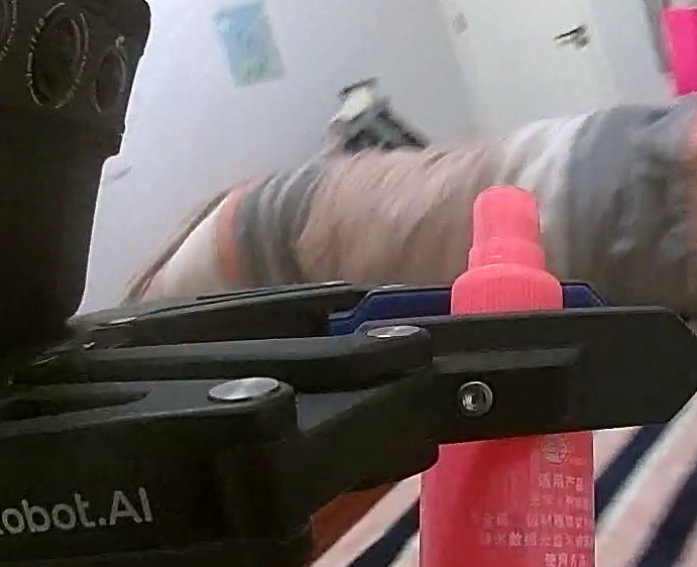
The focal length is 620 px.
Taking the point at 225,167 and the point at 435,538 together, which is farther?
the point at 225,167

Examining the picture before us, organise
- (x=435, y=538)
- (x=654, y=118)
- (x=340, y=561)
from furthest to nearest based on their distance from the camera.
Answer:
(x=654, y=118), (x=340, y=561), (x=435, y=538)

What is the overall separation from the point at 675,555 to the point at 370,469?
38.0 centimetres

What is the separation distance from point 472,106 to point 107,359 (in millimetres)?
3887

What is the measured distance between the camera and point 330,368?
70mm

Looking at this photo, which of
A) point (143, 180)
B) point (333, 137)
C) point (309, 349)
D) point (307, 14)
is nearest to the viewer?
point (309, 349)

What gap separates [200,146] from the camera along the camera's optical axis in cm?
267.2

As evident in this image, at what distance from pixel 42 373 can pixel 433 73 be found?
3710 millimetres

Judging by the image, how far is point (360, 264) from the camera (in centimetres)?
87.4

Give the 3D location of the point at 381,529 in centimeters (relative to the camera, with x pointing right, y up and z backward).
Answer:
(2.4, -20.5, -49.4)

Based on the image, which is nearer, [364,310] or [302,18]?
[364,310]

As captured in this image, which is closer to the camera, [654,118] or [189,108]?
[654,118]

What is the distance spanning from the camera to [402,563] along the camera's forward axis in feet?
1.454

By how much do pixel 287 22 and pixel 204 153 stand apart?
2.737ft

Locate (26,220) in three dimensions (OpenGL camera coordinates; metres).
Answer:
(-0.064, 0.016, -0.111)

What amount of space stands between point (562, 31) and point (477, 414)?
11.543 ft

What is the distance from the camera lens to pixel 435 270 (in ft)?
2.626

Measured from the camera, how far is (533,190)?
2.332 feet

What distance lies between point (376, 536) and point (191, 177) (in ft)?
7.791

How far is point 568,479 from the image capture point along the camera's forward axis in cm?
9.9

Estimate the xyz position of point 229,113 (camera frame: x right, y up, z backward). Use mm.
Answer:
(-567, 792, -2766)

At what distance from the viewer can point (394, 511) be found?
51.1 centimetres

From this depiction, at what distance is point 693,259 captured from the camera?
0.592 meters
